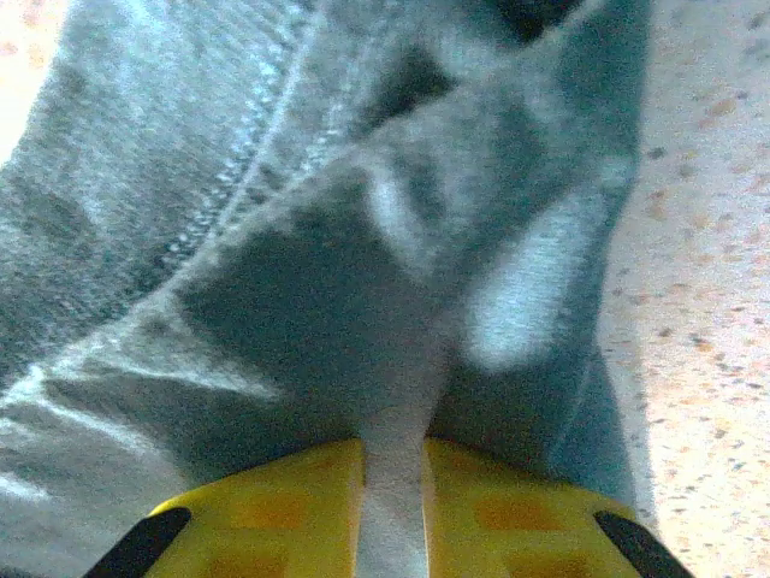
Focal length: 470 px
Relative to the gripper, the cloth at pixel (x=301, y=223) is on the left.
